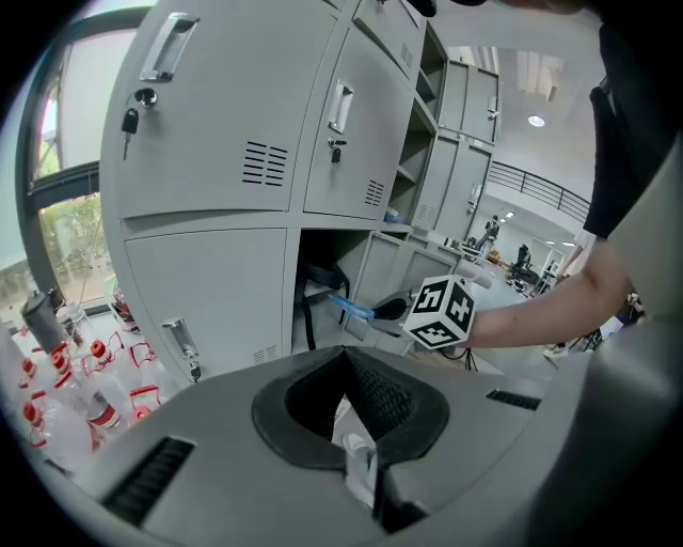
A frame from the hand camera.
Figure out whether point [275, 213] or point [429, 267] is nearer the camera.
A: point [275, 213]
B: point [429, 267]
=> A
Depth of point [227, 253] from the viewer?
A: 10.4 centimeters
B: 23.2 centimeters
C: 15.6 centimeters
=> B
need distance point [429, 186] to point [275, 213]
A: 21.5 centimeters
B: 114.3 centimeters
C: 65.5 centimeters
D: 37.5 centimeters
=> C
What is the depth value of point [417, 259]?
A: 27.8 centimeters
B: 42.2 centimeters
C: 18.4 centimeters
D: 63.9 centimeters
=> B
